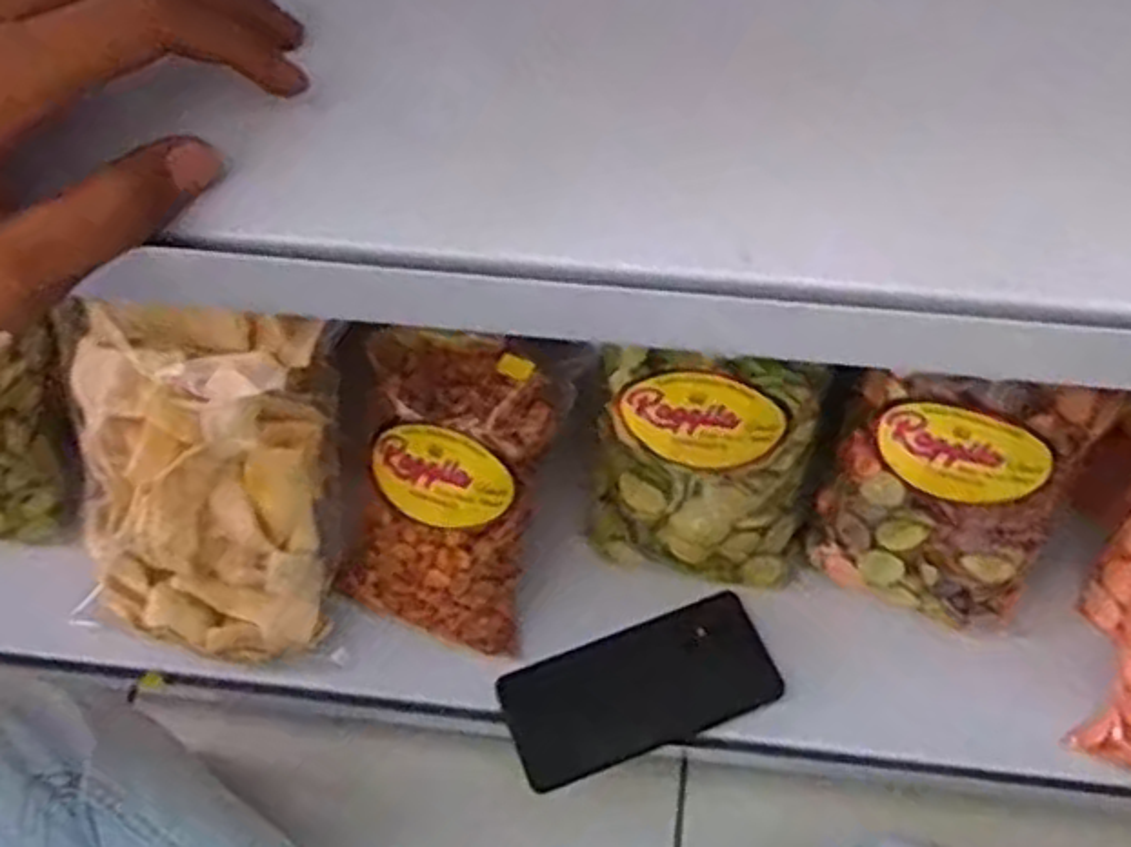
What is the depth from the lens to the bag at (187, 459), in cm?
64.6
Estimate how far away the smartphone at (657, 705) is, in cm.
66.7
